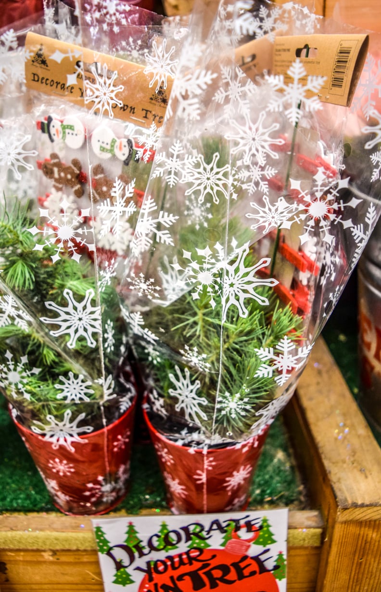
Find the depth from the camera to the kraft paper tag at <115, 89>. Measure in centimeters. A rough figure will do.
59 cm

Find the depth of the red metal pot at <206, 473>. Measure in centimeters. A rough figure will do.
66 cm

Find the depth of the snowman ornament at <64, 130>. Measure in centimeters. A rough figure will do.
61 cm

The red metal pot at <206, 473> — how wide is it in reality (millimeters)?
97 mm

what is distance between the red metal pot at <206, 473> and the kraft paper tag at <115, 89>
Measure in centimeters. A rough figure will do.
39 cm

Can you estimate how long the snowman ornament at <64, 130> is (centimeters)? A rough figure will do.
5 cm

